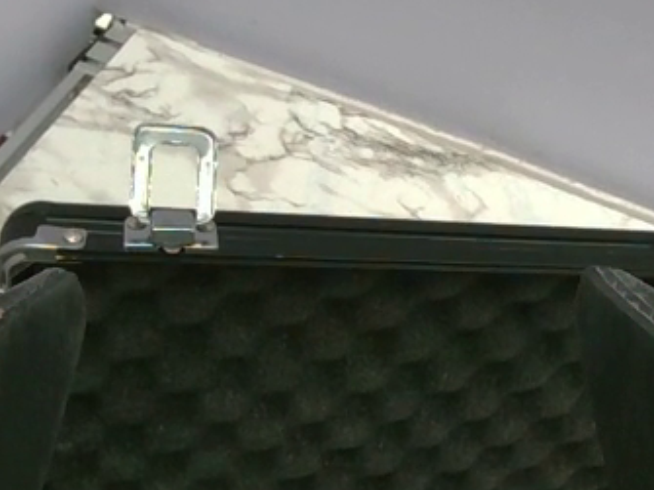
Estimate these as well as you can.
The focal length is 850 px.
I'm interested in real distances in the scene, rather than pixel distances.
> need distance pixel <639, 344> to pixel <0, 307>
9.0 centimeters.
> depth of pixel <0, 307>
12.4 centimeters.
> Please determine how far apart pixel <205, 264> and pixel <559, 137> are.
46.4 centimeters.
> Is the camera closer to pixel <205, 264> than to pixel <559, 137>?
Yep.
> Checking: how far is pixel <139, 315> from my camera right now?
28.6 centimeters.
> depth of pixel <639, 344>
11.6 centimeters.
> Pixel <502, 43> further away than pixel <588, 241>?
Yep.
